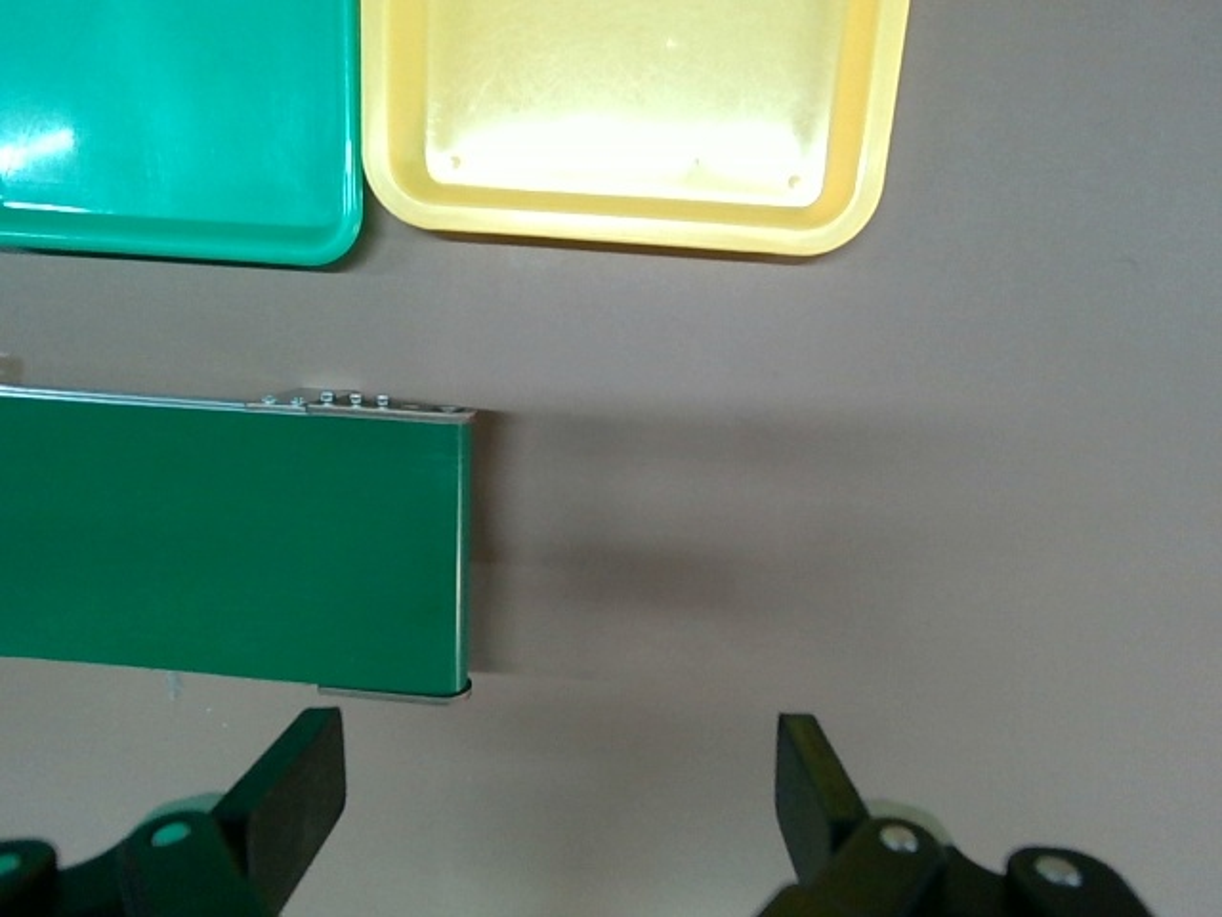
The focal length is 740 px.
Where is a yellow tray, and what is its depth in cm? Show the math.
Position in the image: (722, 125)
Edges: (365, 127), (890, 127)
Size in the image = 890 − 365 = 525 px
True size ≈ 26.3 cm
Distance from the camera = focal length × true size / size in the image = 740 × 26.3 / 525 = 37.1 cm
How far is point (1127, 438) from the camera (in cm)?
41.1
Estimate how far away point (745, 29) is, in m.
0.38
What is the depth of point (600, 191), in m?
0.40
